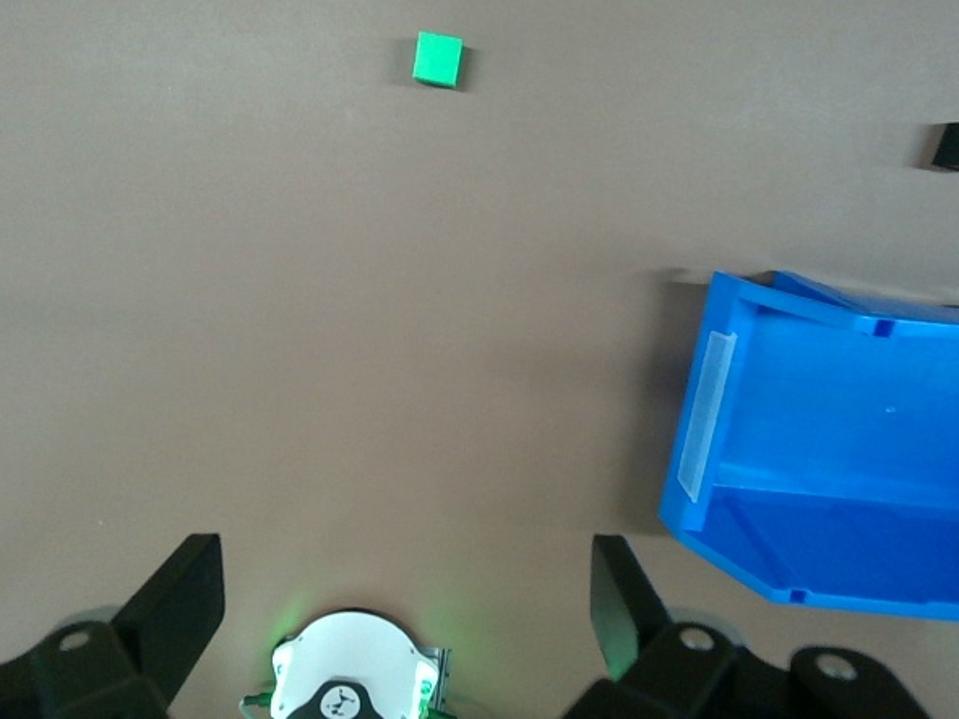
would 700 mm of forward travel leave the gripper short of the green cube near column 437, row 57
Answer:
No
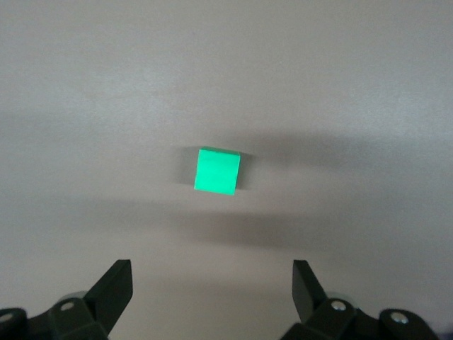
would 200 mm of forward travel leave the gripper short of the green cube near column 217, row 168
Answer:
No
